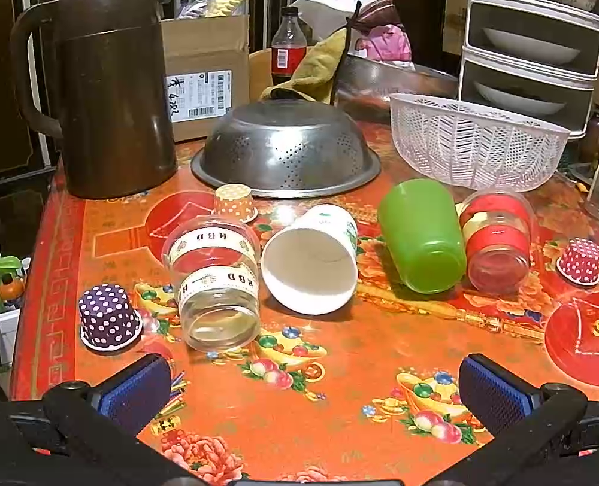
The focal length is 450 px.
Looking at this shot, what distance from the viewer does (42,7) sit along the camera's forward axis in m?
0.391

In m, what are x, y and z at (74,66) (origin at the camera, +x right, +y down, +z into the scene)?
(-0.257, -0.202, 0.435)

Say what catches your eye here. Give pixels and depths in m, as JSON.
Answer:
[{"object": "white basket", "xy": [475, 139], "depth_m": 0.431}, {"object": "brown jug", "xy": [108, 88], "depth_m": 0.458}, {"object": "upturned steel colander", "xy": [287, 148], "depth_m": 0.515}, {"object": "red patterned table", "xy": [344, 406], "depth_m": 0.266}, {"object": "green plastic cup", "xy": [425, 235], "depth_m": 0.336}, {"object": "white paper cup", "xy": [310, 260], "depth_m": 0.318}]

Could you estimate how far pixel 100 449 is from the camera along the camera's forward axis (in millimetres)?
68

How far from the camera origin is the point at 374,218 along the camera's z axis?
0.474 metres

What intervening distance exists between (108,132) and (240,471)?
41.0 cm

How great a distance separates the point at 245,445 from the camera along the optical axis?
0.240m

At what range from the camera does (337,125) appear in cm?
54.6

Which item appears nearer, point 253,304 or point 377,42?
point 253,304

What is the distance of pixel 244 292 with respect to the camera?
282 millimetres

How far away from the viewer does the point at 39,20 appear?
0.395m

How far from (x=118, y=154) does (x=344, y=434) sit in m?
0.409

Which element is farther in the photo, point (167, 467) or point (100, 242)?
point (100, 242)

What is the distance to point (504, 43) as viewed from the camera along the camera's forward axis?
1.959 ft

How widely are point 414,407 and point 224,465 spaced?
0.123 meters

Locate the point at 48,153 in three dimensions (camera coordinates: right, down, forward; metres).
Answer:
(-0.659, -0.237, 1.022)

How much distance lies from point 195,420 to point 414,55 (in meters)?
1.410

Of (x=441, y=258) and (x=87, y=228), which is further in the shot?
(x=87, y=228)
